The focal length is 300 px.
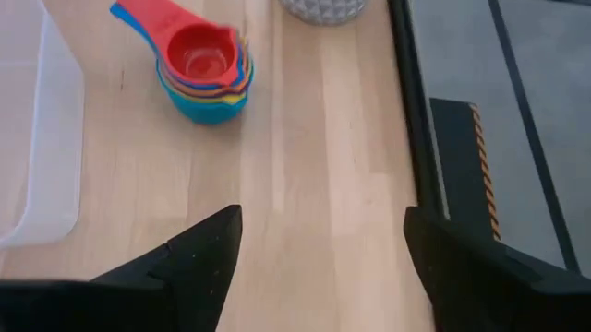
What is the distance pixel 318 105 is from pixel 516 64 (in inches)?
72.52

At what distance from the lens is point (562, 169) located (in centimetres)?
149.1

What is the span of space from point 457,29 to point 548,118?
0.679 m

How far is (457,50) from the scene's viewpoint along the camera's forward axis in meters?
1.588

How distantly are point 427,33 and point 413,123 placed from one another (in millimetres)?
1502

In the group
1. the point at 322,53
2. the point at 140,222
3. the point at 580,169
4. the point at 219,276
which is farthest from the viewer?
the point at 580,169

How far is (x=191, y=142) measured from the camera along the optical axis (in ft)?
0.992

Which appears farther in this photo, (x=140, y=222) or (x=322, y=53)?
(x=322, y=53)

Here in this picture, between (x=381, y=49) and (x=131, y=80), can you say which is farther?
(x=381, y=49)

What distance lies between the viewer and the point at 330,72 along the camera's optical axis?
36.0 centimetres

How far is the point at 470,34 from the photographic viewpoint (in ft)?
5.376

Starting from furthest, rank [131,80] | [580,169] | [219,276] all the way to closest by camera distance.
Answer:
[580,169] > [131,80] > [219,276]

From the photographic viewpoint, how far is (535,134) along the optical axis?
60.66 inches

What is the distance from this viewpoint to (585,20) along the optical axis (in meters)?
1.860

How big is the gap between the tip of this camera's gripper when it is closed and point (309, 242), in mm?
193

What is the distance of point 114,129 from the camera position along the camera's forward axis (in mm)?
291

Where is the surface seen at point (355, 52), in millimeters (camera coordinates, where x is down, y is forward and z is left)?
(-142, 377, -77)

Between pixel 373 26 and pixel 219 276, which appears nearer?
pixel 219 276

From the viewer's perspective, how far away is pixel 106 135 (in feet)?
0.944

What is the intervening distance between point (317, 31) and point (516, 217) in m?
1.479

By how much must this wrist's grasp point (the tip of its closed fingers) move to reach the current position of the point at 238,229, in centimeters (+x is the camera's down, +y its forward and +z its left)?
(0.2, -1.4, 2.8)

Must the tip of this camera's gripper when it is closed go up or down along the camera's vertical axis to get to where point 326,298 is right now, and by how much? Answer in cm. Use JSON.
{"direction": "down", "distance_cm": 10.7}

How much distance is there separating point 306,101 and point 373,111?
8.3 centimetres

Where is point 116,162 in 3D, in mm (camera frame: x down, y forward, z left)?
(-2, 282, 169)

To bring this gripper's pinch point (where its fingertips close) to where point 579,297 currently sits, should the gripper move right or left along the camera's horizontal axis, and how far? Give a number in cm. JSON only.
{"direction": "right", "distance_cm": 3.4}

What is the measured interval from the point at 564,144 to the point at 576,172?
15.6 centimetres

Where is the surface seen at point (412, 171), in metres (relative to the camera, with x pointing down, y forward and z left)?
(0.008, 0.340, -0.134)
